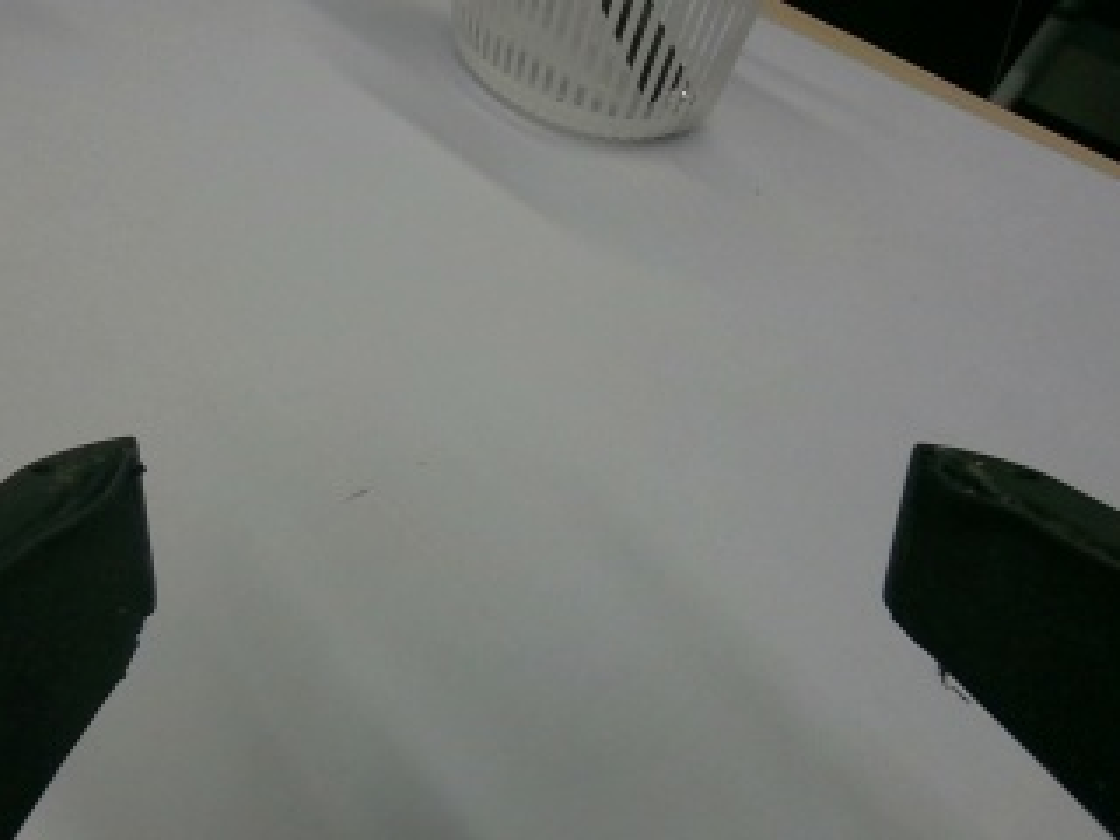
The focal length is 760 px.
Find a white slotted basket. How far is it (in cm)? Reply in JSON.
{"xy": [610, 64], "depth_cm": 28.6}
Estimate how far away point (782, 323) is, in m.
0.25
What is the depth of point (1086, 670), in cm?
6.7
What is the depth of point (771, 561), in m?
0.19
